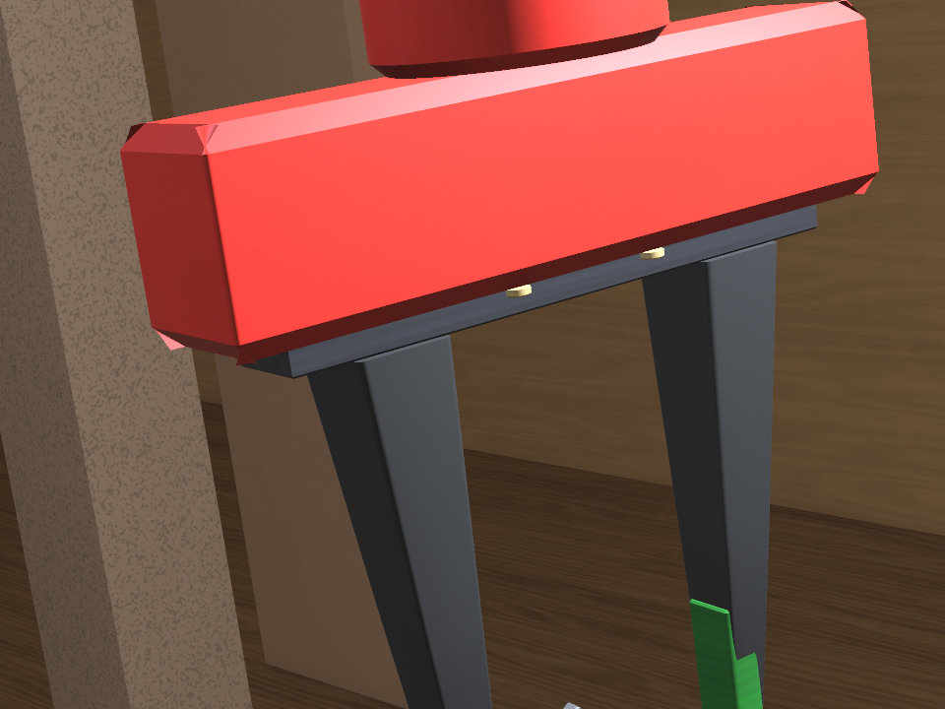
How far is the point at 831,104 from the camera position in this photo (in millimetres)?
393

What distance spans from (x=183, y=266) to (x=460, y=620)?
0.296 feet

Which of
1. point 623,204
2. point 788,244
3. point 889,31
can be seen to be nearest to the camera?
point 623,204

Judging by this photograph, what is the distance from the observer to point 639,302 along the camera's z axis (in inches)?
139.58

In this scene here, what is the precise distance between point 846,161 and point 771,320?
3.8 cm

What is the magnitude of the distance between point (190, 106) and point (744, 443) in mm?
2413

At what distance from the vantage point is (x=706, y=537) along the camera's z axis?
0.41 meters

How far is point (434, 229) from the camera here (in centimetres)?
33.8

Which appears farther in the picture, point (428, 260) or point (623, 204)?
point (623, 204)

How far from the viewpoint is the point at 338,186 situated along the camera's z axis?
325 mm

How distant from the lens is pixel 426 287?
338mm

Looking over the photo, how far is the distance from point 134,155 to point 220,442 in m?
4.11

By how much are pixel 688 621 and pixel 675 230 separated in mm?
2593

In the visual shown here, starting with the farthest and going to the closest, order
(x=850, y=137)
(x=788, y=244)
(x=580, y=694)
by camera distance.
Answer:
(x=788, y=244) → (x=580, y=694) → (x=850, y=137)

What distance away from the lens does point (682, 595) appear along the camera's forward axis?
119.12 inches

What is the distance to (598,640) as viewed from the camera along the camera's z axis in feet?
9.46

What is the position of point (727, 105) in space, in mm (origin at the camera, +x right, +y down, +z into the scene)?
(52, -50, 376)

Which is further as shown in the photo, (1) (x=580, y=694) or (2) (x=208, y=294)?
(1) (x=580, y=694)

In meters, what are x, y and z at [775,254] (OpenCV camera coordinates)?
(0.064, -0.021, 0.396)

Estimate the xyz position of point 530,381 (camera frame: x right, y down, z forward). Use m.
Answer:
(0.119, 0.056, 3.842)

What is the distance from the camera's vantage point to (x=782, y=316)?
129.35 inches

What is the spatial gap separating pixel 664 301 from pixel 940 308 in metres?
2.73
